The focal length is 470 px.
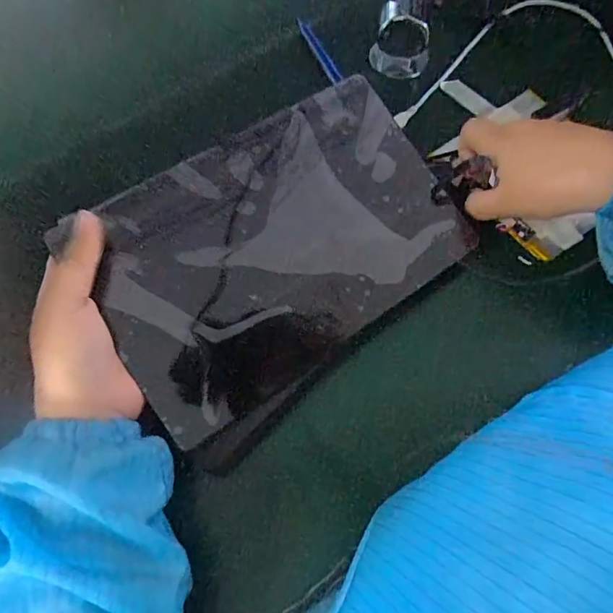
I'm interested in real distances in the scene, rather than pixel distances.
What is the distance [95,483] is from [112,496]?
10 millimetres

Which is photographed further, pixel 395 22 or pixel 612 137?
pixel 395 22

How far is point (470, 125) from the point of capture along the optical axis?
0.347m

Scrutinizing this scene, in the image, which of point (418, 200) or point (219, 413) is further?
point (418, 200)

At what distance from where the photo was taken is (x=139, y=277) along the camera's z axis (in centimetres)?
27.9

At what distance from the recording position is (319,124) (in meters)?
0.320

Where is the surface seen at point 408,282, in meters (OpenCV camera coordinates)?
(0.069, -0.016, 0.314)

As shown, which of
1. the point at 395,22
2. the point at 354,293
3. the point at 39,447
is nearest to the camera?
the point at 39,447

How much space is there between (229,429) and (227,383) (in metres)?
0.027

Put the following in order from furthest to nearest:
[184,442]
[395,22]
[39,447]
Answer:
1. [395,22]
2. [184,442]
3. [39,447]

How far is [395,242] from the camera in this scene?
0.317 m

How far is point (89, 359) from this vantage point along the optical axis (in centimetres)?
23.9

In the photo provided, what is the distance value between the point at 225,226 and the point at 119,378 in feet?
0.362

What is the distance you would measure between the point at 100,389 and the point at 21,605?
99mm

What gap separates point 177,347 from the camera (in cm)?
27.7

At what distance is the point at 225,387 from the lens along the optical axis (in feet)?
0.932

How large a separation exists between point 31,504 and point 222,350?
123 mm

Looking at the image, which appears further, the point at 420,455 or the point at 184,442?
the point at 420,455

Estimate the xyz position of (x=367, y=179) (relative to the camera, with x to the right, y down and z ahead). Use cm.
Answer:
(4.2, -8.7, 32.2)

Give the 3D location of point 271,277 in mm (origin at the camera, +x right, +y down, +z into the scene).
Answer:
(-22, -19, 297)

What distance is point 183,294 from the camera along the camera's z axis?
28.4 cm

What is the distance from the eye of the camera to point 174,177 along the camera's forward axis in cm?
29.4

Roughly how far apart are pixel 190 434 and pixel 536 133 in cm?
28.9
